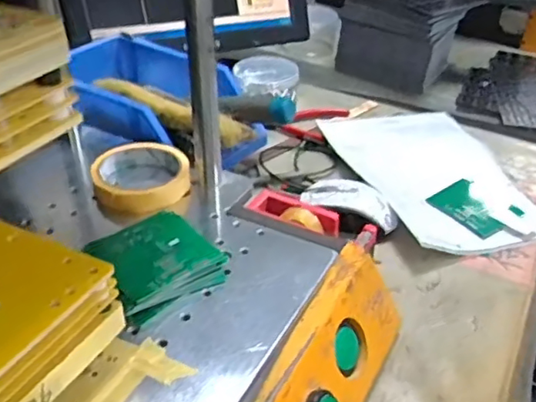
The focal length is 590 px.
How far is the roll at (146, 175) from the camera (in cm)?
58.3
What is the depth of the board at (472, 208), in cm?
73.4
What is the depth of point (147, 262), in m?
0.478
